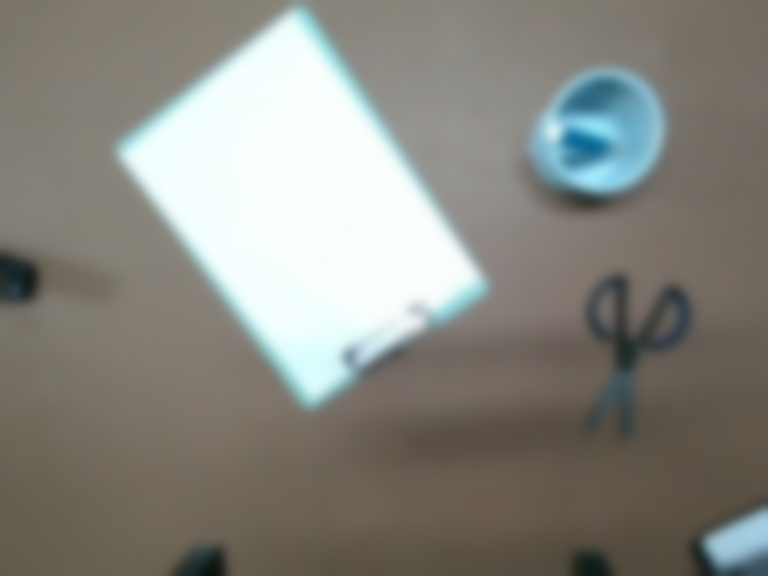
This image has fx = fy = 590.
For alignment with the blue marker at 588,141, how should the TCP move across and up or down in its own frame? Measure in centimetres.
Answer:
Right by 13.3 cm; up by 19.3 cm
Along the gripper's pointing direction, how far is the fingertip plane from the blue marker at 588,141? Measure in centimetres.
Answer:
33.7 cm
